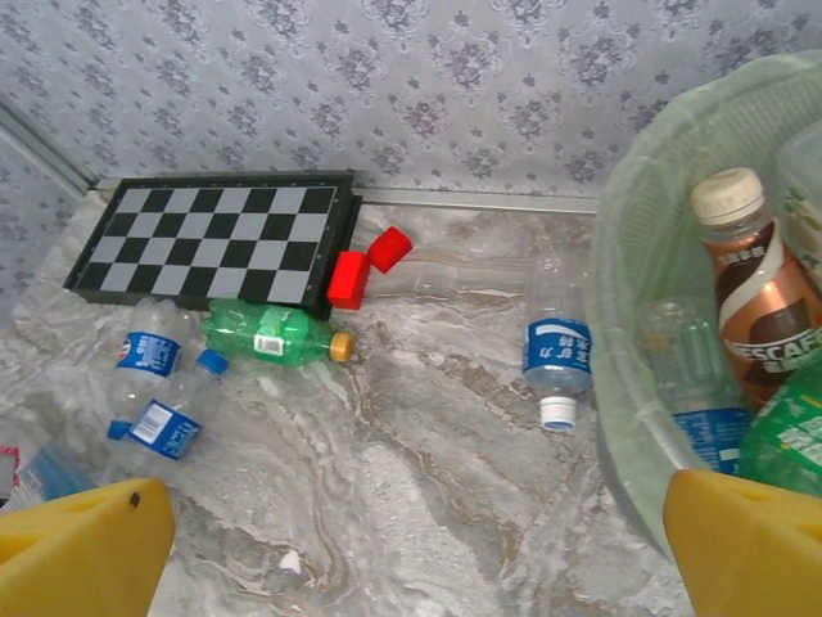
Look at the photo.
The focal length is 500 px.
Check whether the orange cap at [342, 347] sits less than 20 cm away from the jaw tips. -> no
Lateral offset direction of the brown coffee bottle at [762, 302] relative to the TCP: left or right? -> right
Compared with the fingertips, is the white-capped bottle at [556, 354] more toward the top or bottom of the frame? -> top
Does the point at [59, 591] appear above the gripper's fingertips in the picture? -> no
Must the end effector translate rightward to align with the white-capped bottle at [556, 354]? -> yes
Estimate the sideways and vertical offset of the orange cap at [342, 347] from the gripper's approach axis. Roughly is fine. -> 3 in left, then 7 in down
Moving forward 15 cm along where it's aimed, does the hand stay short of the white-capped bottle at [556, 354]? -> yes
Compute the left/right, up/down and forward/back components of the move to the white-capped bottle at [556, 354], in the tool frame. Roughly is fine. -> 5 in right, then 6 in down, then 12 in forward
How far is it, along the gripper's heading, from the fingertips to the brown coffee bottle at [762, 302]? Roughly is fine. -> 7 in
